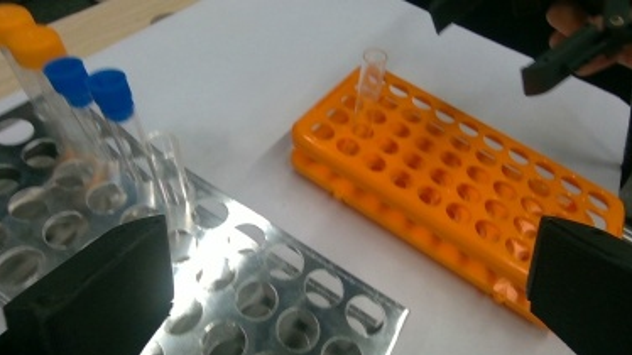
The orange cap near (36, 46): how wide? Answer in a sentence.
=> The true width of the orange cap near (36, 46) is 2 cm.
